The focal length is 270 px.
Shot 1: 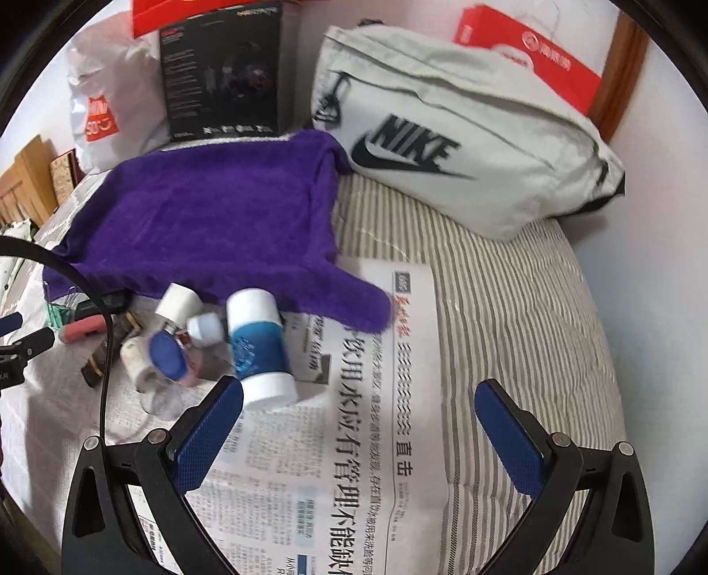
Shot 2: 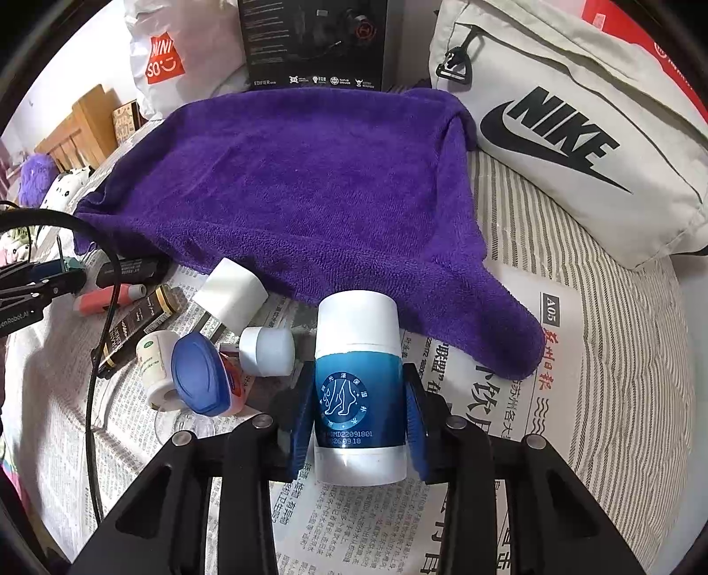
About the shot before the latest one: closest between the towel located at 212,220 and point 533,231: the towel located at 212,220
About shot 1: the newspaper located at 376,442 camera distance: 16 cm
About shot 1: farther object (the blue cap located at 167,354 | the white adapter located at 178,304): the white adapter
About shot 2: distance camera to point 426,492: 10 cm
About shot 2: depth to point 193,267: 15 cm
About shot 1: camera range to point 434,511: 13 cm
